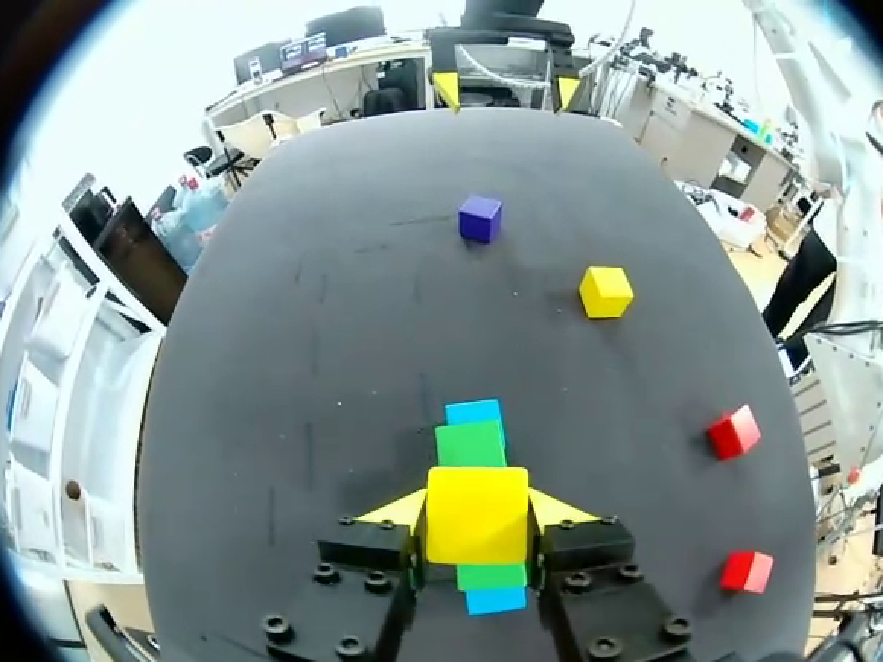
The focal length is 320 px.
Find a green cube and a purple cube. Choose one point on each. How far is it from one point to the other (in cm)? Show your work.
Green cube: pixel (466, 445), depth: about 14.3 cm
Purple cube: pixel (480, 216), depth: about 25.2 cm
Difference across the image: about 16.6 cm
Depth difference = 25.2 - 14.3 = 10.9 cm
Distance = sqrt(difference across the image^2 + depth difference^2) = sqrt(16.6^2 + 10.9^2) = 19.9 cm
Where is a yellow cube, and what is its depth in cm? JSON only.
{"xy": [477, 502], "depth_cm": 9.0}
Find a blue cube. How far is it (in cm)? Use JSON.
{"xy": [483, 601], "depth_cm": 13.4}
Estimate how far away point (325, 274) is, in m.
0.26
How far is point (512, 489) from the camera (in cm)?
9.2
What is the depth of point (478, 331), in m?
0.24
